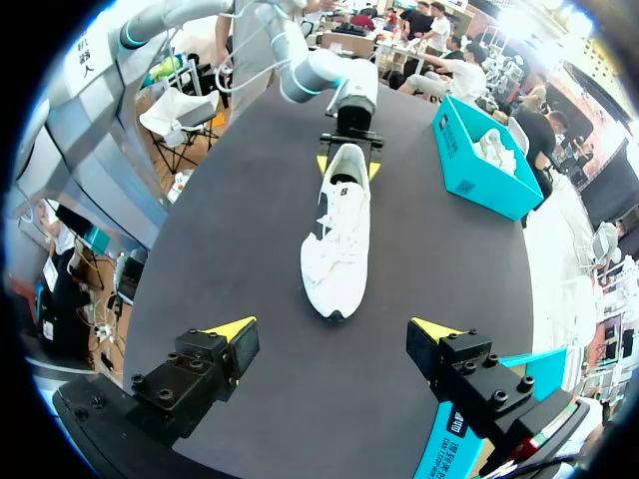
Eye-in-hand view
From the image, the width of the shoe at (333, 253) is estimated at 9cm.
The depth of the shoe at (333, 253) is 30cm.
